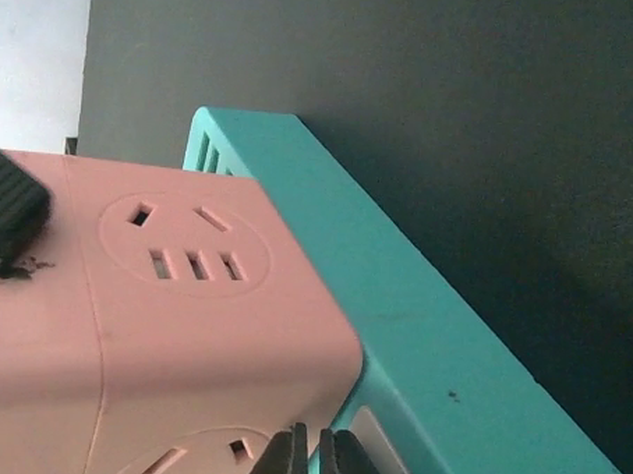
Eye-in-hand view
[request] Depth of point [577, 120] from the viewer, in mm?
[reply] approximately 94 mm
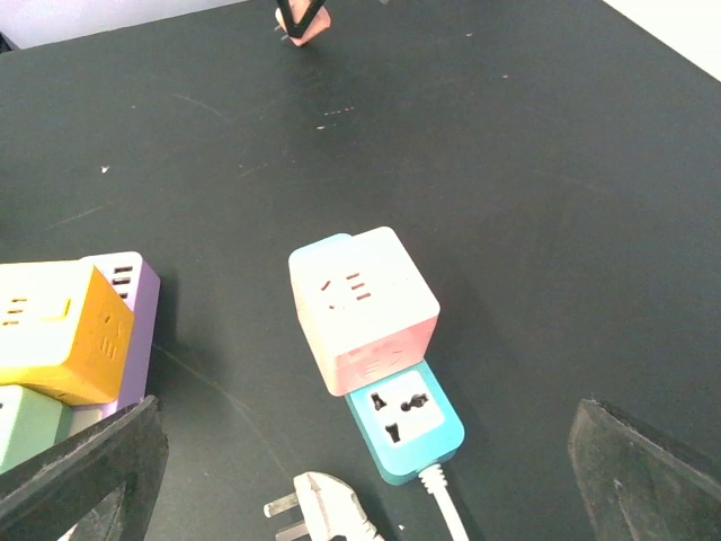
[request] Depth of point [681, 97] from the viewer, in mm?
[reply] approximately 430 mm
